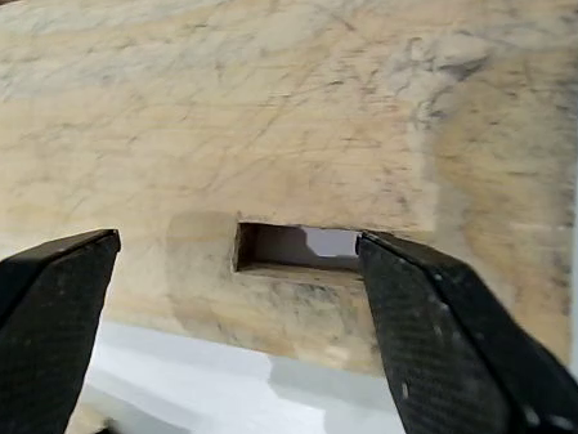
How far away from the viewer does point x=522, y=10 sit?
Options: 10.4 cm | 5.1 cm
10.4 cm
Point x=134, y=170 — depth?
Options: 12.1 cm | 24.6 cm
12.1 cm
Depth of point x=237, y=146 from the viewer?
Options: 10.9 cm | 5.8 cm
10.9 cm
what depth is point x=300, y=125 at
Options: 10.5 cm | 19.1 cm
10.5 cm
For this image, determine the depth of point x=231, y=322.
Options: 4.9 cm | 10.7 cm | 2.3 cm | 1.0 cm
10.7 cm
Could you estimate how far point x=63, y=398 is from the camera?
Options: 14.9 cm | 7.1 cm
7.1 cm
Quick check: how far is point x=63, y=398 from point x=12, y=220?
Options: 8.2 cm | 11.5 cm | 22.6 cm | 16.1 cm
8.2 cm
what depth is point x=12, y=220 at
Options: 22.6 cm | 40.6 cm | 12.5 cm
12.5 cm
